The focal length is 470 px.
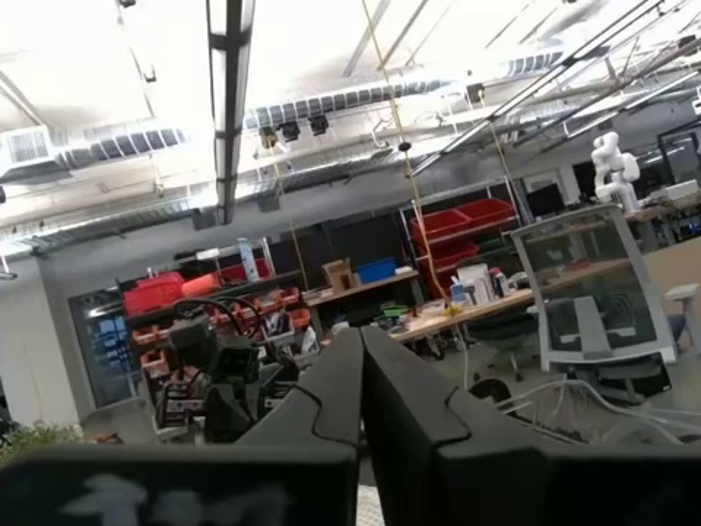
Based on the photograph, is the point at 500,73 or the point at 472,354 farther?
the point at 500,73

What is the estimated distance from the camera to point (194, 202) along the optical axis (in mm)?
4244

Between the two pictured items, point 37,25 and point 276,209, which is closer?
point 37,25

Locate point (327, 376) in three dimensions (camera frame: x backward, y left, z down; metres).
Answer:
(-0.077, 0.004, 0.018)

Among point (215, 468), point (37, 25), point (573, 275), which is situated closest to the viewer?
point (215, 468)

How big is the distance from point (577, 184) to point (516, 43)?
1.476m

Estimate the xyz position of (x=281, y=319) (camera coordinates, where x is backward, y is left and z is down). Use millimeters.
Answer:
(-2359, 352, 282)

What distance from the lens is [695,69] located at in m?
5.014

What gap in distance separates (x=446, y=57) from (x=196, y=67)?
2.154 meters

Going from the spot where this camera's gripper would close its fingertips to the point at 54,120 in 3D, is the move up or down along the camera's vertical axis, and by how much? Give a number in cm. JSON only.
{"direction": "up", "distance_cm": 114.0}

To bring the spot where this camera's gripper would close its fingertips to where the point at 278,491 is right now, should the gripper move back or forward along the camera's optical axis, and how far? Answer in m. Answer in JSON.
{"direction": "back", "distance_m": 0.075}

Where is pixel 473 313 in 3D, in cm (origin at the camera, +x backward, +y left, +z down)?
(-235.7, -59.3, 24.5)

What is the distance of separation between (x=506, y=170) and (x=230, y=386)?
4.617 meters

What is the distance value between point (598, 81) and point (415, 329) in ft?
12.750

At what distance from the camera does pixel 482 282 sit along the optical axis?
8.320ft

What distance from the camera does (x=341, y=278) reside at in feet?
12.366

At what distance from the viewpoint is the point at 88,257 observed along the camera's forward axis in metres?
4.260

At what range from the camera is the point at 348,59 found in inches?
151.39

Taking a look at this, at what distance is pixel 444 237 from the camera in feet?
13.065

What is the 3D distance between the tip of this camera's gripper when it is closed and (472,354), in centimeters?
367.7

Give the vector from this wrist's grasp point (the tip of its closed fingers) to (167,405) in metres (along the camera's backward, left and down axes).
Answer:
(-0.463, 0.230, 0.159)

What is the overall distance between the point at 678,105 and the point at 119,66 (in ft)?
17.685

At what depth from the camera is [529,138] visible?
190.80 inches

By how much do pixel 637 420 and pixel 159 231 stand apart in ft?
12.877

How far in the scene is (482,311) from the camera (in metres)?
2.368

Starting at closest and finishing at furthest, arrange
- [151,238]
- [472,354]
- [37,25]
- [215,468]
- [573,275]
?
[215,468]
[573,275]
[37,25]
[472,354]
[151,238]

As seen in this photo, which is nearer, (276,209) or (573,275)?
(573,275)
